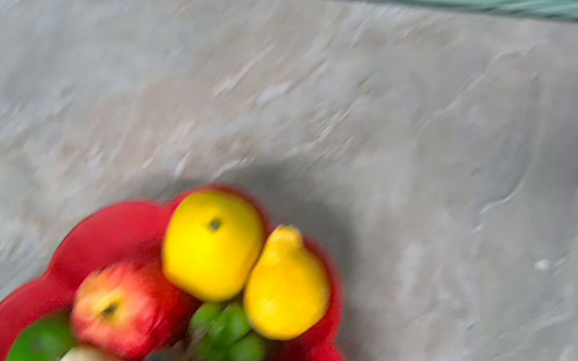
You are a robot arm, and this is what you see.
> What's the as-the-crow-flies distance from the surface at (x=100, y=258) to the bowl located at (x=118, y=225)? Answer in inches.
The distance is about 1.0 inches.
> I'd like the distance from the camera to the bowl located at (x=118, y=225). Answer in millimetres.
That's 418 millimetres.
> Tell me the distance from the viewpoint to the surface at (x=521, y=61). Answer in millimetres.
The surface at (x=521, y=61) sits about 463 millimetres away.
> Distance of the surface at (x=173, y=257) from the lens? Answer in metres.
0.358 metres or so.
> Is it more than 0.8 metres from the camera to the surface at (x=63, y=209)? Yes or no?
No.
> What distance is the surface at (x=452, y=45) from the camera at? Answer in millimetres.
The camera is 487 millimetres from the surface at (x=452, y=45).
